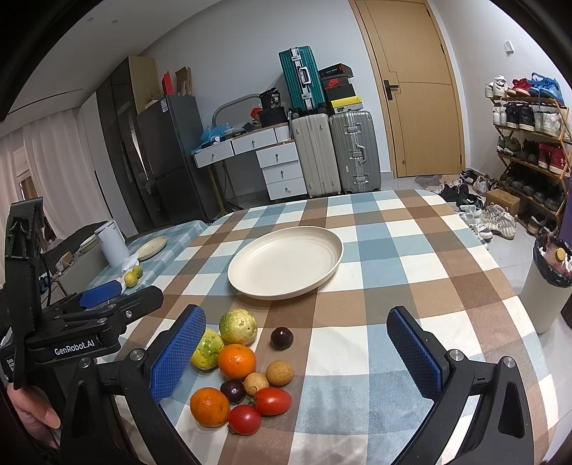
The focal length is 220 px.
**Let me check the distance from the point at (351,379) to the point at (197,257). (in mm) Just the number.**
455

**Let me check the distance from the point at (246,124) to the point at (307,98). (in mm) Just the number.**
693

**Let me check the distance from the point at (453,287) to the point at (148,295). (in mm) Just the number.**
350

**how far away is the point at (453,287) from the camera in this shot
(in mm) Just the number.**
243

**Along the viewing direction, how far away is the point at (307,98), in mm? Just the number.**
1490

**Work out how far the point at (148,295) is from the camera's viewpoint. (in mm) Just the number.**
140

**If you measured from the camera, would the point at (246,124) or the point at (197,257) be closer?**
point at (197,257)

